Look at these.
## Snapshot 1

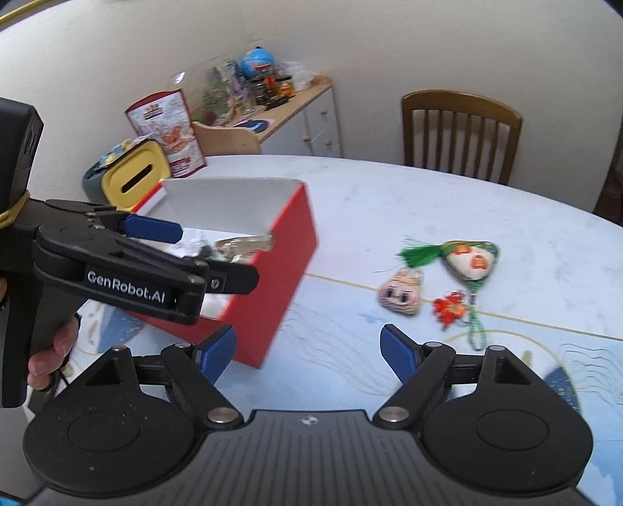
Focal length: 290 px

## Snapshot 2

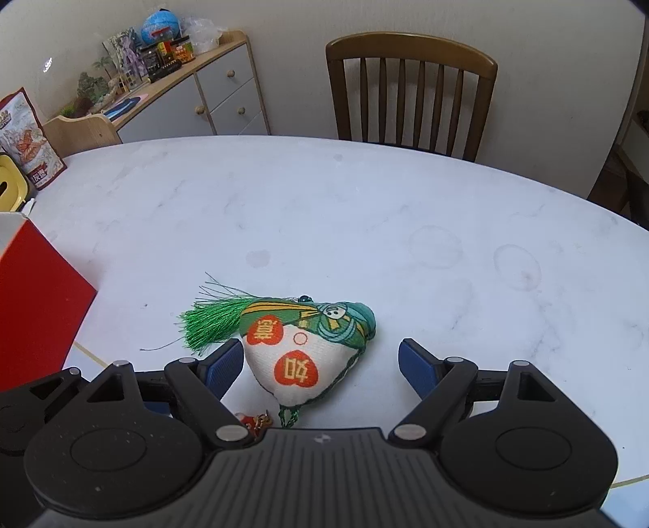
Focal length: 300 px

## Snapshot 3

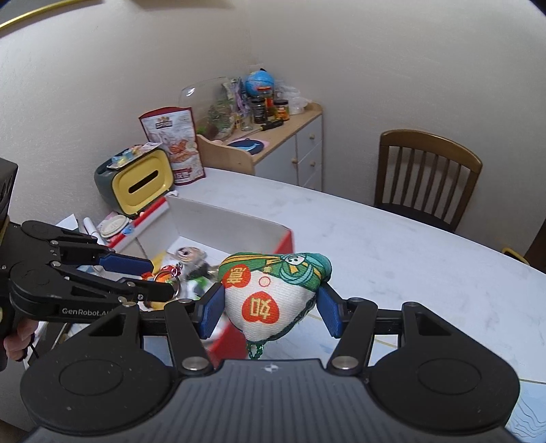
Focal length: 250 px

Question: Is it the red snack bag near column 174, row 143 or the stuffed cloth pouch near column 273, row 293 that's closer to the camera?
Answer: the stuffed cloth pouch

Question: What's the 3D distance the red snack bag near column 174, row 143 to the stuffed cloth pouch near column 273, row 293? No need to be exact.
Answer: 629 mm

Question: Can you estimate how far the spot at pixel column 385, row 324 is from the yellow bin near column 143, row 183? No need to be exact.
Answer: 651 mm

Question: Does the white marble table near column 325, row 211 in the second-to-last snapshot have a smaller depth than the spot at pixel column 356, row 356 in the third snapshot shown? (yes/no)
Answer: no

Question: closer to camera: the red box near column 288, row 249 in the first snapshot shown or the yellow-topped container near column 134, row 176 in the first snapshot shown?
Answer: the red box

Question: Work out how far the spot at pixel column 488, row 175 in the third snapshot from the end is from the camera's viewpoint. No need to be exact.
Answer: 923 mm

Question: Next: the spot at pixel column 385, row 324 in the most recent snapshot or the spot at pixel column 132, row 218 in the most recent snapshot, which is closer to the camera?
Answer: the spot at pixel column 385, row 324 in the most recent snapshot

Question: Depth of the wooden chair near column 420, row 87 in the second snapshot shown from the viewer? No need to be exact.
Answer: 692 mm

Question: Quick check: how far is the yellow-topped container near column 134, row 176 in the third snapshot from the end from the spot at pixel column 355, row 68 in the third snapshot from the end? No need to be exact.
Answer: 898 mm

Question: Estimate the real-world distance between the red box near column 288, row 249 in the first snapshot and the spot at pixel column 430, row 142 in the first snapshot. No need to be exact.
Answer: 913 mm

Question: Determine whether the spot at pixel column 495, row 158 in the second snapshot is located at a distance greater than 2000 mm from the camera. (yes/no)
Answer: no

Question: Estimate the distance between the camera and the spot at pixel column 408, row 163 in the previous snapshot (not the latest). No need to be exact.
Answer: 287 mm

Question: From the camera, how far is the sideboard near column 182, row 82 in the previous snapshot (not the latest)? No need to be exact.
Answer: 573 mm

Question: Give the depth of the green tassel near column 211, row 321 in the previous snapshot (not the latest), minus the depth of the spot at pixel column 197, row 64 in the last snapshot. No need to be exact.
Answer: -599 mm

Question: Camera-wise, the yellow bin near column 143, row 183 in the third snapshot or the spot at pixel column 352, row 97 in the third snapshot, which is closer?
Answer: the yellow bin near column 143, row 183 in the third snapshot

